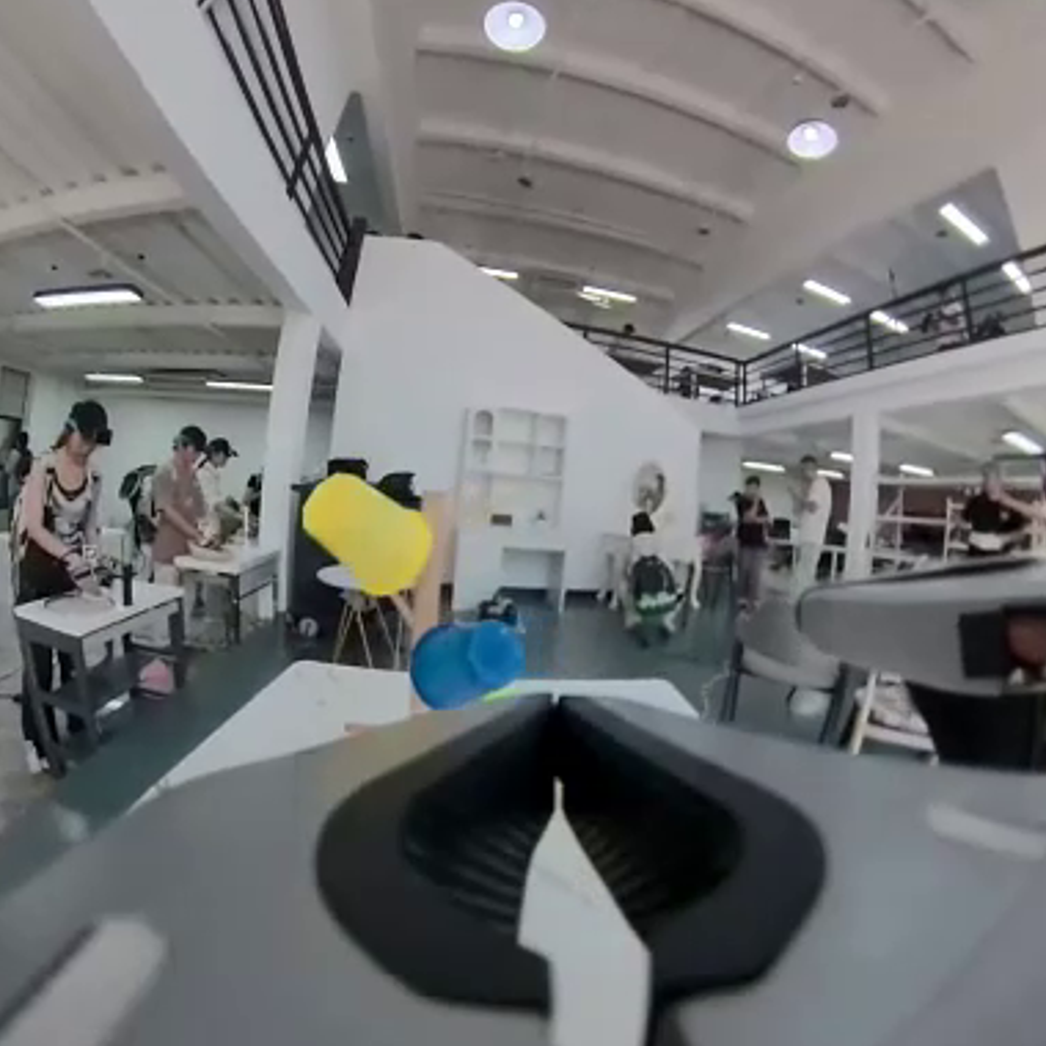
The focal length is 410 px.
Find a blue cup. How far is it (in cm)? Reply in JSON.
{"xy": [461, 664], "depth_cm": 28.3}
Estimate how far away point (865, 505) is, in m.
4.076
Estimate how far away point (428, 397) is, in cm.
389.4
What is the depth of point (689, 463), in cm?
461.1
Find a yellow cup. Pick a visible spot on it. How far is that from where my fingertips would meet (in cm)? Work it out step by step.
Where the fingertips would meet: at (576, 678), depth ≈ 11.0 cm
Yellow cup: at (356, 521), depth ≈ 26.3 cm
Forward = object depth - fingertip depth = 26.3 - 11.0 = 15.3 cm
Right of the fingertips ≈ -13.6 cm
Down from the fingertips ≈ -3.1 cm
Distance = sqrt(forward^2 + right^2 + down^2) = sqrt(15.3^2 + (-13.6)^2 + (-3.1)^2) = 20.7 cm
